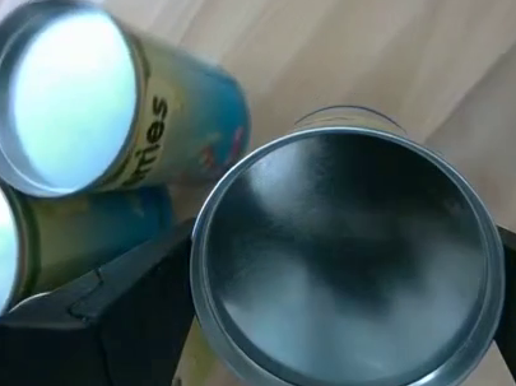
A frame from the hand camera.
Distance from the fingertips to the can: 0.018 m.
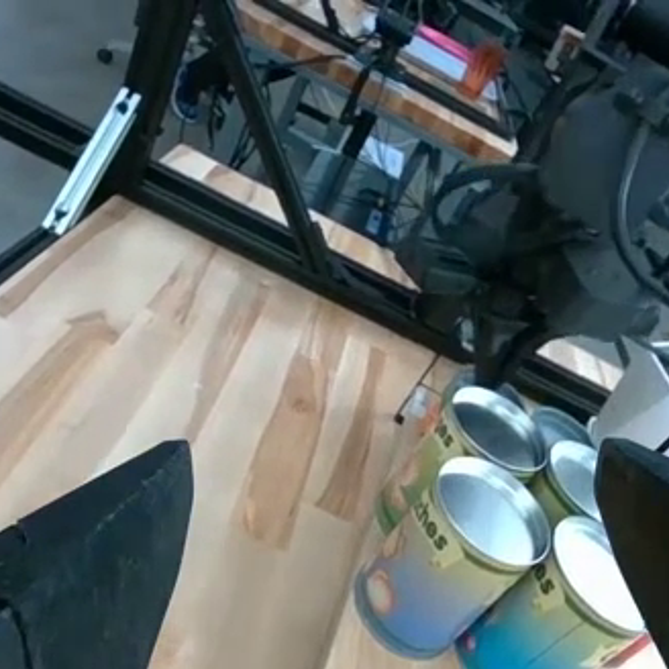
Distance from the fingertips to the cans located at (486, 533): 0.238 m.
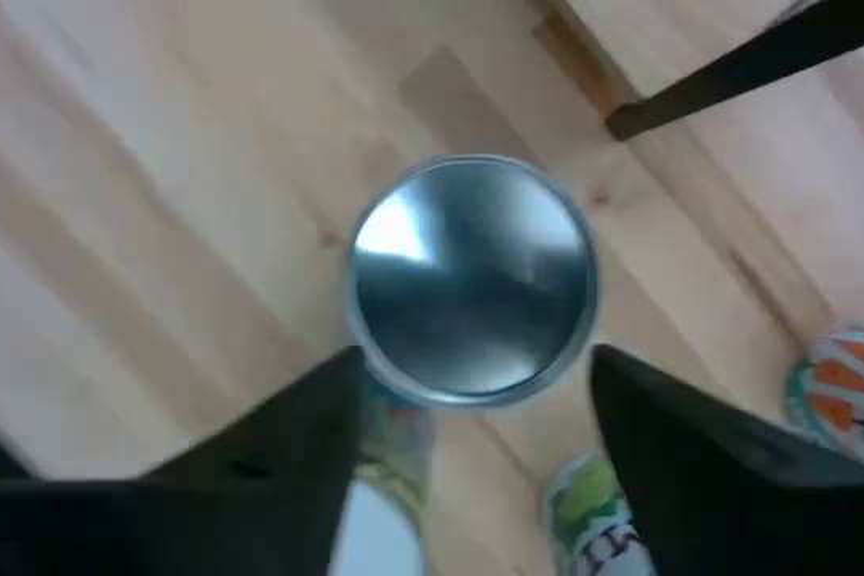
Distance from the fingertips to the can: 0.039 m.
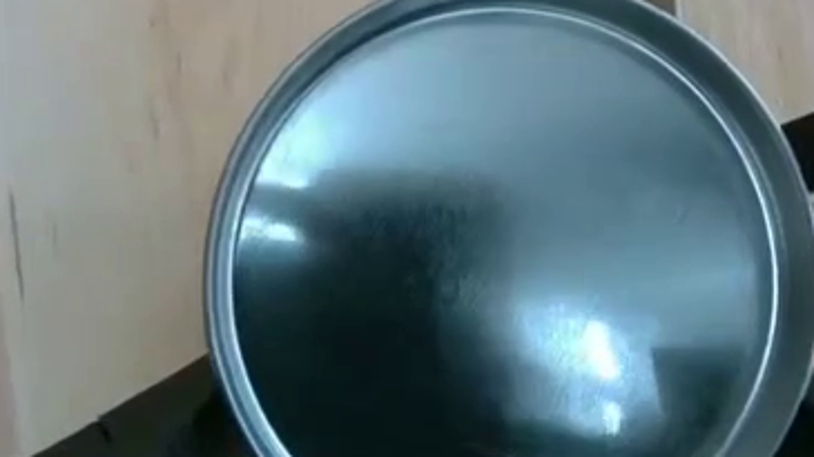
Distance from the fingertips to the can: 0.029 m.
